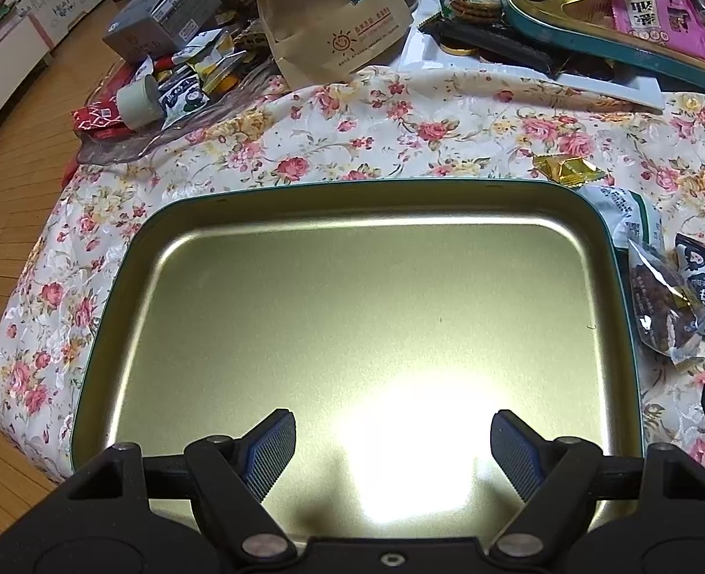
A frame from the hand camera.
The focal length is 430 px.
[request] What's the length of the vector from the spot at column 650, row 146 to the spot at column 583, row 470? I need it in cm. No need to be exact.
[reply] 30
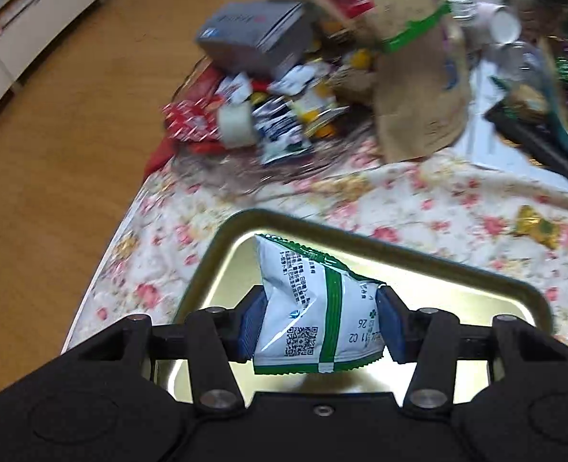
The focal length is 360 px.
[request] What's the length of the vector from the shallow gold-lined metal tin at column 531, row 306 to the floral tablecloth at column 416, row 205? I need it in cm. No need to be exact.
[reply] 15
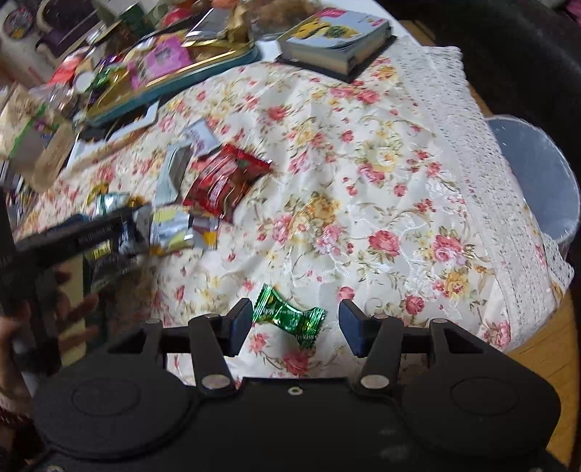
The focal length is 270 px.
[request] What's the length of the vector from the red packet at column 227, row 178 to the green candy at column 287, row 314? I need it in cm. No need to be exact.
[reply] 13
